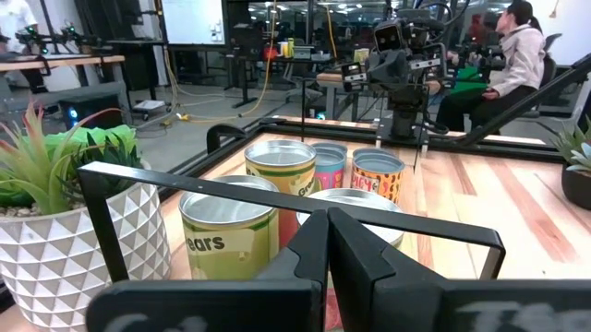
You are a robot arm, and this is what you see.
the depth at point (343, 46), in millimetres? -> Roughly 3734 millimeters.
Measured from the camera, is point (429, 221) farther than point (83, 151)? (yes/no) -> No.
At what distance from the camera does point (530, 57) appear, in millimetres? -> Roughly 1929 millimeters.
Compute the depth of point (534, 124) in camera coordinates. I need it in millimetres. -> Roughly 3034 millimeters.
Is it point (40, 209) or point (411, 273) that's farther from the camera? -> Point (40, 209).
So how far is point (343, 46) from point (40, 209), in millimetres? -> Roughly 3910 millimeters.
